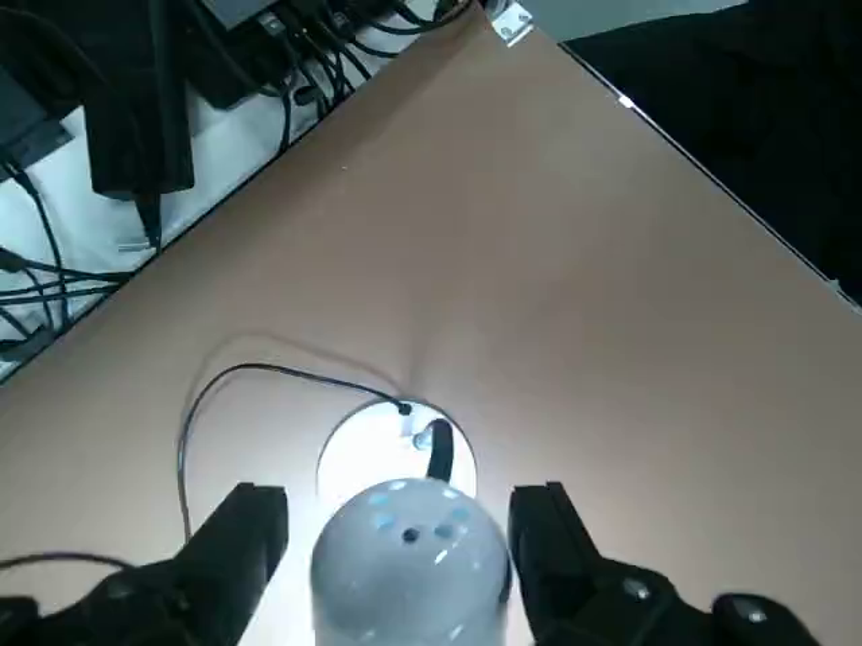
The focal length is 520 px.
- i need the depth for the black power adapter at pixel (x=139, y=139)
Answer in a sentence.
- The black power adapter at pixel (x=139, y=139) sits 45 centimetres from the camera.
